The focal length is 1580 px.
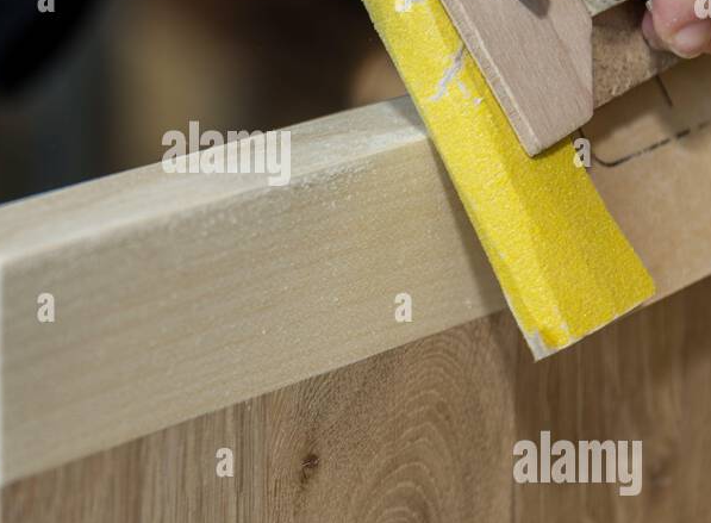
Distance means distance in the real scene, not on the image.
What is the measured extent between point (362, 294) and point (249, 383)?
0.14 ft

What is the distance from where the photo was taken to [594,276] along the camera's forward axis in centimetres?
42

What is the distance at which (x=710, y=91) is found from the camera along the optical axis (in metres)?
0.48

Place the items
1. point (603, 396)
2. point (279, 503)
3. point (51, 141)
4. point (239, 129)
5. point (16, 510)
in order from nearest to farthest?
point (16, 510), point (279, 503), point (603, 396), point (239, 129), point (51, 141)

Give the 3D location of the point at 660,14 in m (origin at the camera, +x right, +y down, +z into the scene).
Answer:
(0.08, -0.07, 0.43)

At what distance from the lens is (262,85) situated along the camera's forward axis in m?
1.31

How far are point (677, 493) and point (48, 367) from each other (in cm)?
27

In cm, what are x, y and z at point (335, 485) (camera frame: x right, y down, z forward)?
(-1, 6, 42)

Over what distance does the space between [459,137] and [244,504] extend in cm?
11

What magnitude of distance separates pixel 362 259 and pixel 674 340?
150mm

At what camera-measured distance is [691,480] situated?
0.54 meters

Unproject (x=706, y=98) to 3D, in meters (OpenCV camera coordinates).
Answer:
(0.10, -0.05, 0.48)

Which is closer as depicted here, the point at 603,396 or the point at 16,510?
the point at 16,510

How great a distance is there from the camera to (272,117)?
1.30 meters

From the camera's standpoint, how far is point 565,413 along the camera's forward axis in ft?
1.61

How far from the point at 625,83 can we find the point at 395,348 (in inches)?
3.8

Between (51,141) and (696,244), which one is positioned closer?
(696,244)

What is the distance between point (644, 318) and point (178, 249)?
0.64 feet

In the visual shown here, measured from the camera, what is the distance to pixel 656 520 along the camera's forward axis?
53 centimetres

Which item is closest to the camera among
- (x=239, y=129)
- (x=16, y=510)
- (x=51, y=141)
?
(x=16, y=510)

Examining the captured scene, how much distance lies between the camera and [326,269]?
1.30ft

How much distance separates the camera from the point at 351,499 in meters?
0.43
